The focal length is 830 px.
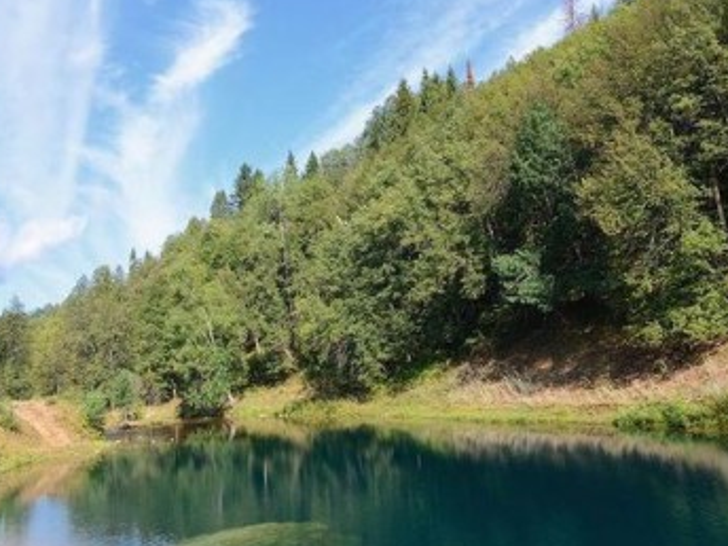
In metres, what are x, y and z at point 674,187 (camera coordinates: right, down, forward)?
(21.05, -5.93, 57.62)

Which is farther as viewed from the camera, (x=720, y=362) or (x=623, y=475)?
(x=720, y=362)

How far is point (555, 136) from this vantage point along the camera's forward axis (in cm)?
7262

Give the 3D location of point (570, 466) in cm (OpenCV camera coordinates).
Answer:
(1116, 1047, 4652)

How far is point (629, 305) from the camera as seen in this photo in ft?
209

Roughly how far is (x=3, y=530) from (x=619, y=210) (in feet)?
147

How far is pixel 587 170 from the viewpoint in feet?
238

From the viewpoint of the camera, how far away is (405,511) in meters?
41.0

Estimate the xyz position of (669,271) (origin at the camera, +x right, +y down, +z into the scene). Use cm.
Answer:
(2088, -16, 5827)

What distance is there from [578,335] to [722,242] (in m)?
18.6

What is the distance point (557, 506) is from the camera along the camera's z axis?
3765 centimetres

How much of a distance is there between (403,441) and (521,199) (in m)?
25.0

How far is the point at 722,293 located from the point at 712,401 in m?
8.15

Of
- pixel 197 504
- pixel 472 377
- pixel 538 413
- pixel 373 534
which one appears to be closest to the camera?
pixel 373 534

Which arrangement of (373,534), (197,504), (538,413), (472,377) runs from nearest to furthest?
(373,534), (197,504), (538,413), (472,377)

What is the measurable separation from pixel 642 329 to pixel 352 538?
107ft

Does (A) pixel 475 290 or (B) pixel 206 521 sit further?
(A) pixel 475 290

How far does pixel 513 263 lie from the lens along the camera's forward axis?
244 ft

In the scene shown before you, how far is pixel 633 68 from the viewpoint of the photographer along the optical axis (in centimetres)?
6674

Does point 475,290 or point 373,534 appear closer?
point 373,534

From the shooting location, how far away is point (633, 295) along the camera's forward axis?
61.1m

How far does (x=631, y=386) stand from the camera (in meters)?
61.5

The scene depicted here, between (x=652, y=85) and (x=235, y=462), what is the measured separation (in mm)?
43645
